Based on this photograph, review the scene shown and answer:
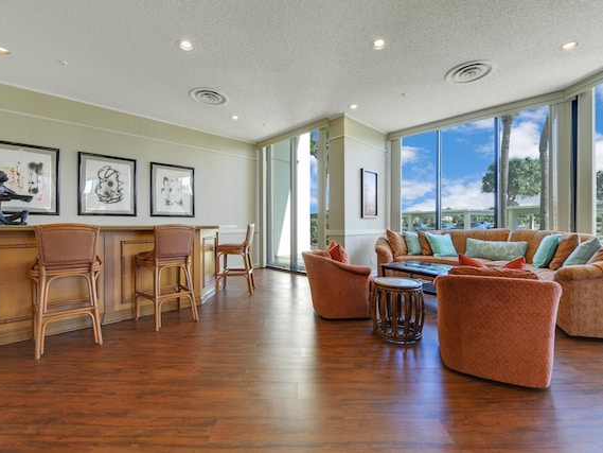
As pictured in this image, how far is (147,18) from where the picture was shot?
2508 mm

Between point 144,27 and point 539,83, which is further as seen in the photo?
point 539,83

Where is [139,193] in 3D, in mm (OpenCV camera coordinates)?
(-2857, -577, 4913)

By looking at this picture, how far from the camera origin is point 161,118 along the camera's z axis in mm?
5010

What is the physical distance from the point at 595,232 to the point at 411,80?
3300mm

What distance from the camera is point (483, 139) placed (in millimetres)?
4985

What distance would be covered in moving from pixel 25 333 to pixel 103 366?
1.13 m

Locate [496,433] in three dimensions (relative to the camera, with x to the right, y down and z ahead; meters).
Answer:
(0.99, 1.05, 1.38)

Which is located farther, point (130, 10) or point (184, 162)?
point (184, 162)

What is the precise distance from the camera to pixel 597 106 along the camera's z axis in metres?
3.72

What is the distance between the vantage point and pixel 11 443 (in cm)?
134

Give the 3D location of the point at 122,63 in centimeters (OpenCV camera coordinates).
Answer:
(-207, -189, 323)

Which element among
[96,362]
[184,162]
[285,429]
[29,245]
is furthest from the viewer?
[184,162]

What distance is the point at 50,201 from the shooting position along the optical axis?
13.3 feet

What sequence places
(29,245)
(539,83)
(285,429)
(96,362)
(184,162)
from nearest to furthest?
1. (285,429)
2. (96,362)
3. (29,245)
4. (539,83)
5. (184,162)

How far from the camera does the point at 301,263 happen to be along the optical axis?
20.2 feet

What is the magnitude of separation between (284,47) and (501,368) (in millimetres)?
3371

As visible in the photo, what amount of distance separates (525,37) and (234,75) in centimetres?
318

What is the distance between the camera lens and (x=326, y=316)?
3000mm

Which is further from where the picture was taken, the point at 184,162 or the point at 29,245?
the point at 184,162

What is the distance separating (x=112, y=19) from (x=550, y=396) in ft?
14.5

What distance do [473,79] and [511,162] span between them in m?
1.90

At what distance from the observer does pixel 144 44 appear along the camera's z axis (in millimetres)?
2858
